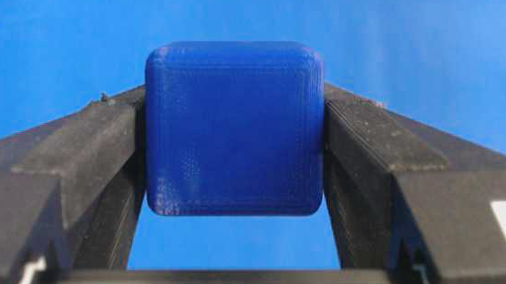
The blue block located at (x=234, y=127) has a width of 4 cm.
